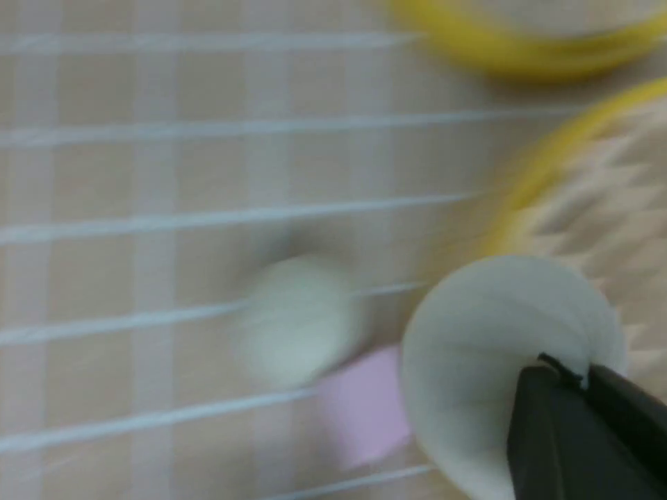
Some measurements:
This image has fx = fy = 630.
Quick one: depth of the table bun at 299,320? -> 23.4 cm.
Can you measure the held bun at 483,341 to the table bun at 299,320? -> 12.2 cm.
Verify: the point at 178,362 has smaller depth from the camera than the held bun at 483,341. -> No.
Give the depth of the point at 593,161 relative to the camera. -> 28.5 cm.
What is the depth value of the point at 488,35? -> 29.5 cm.
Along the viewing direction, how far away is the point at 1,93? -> 25.8 cm.
